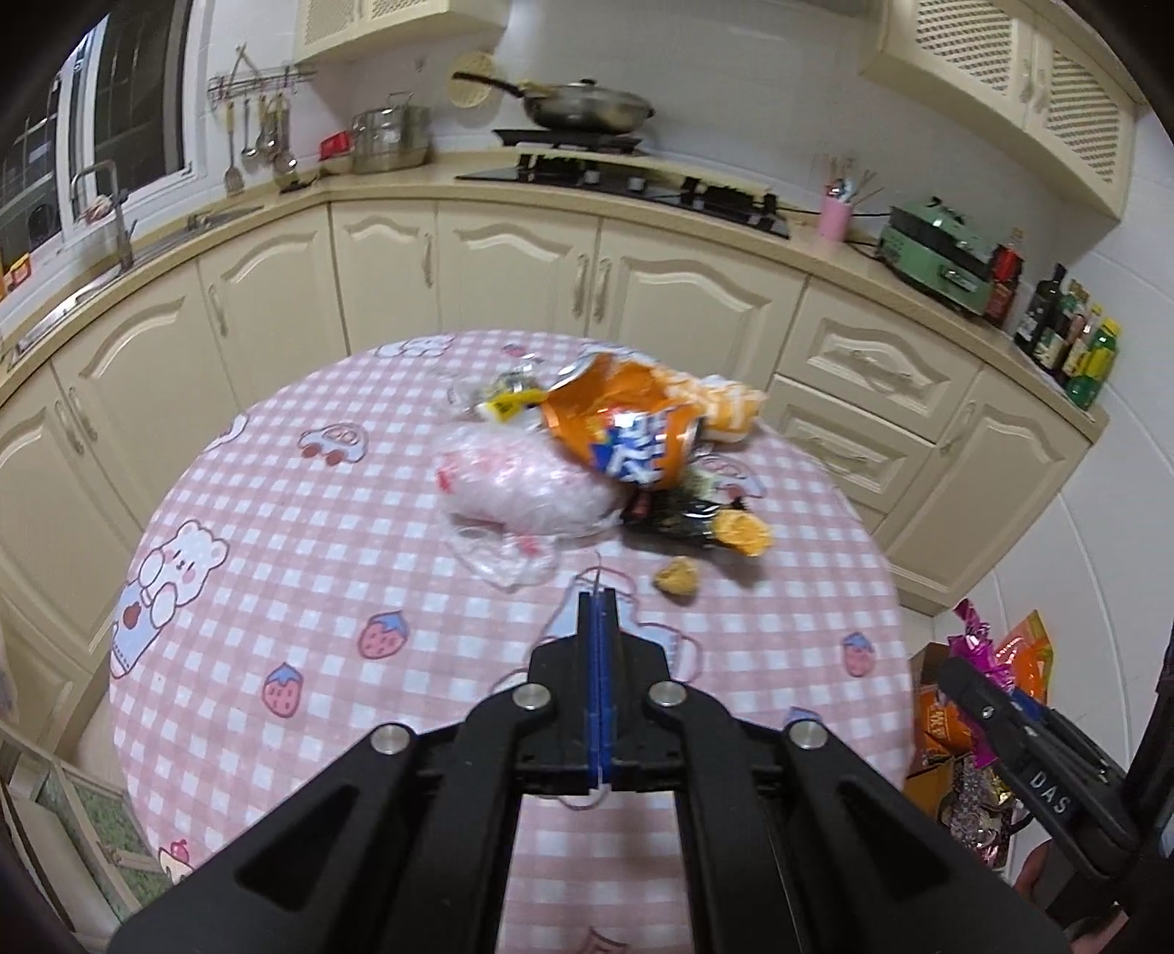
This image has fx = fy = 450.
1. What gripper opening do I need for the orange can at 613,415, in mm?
94
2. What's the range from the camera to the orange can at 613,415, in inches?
11.3
